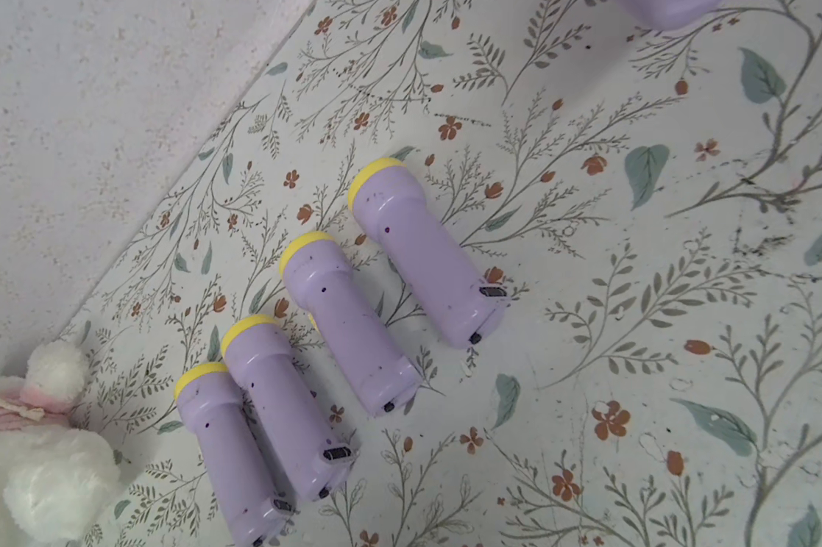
How long is the purple flashlight at (464, 304) in reality? No need to be exact.
Answer:
12 centimeters
the purple flashlight at (464, 304), width
No need to be exact.
Answer:
3 centimeters
What's farther from the viewpoint: the yellow cap at (214, 365) or the purple flashlight at (464, 304)?
Answer:
the yellow cap
how far between the yellow cap at (214, 365) and the purple flashlight at (464, 304)
No need to be exact.
Answer:
19 centimeters
